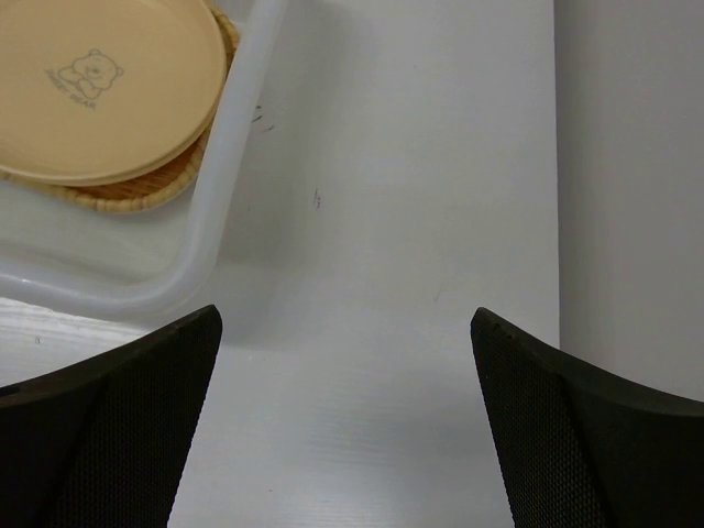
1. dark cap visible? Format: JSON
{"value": false}
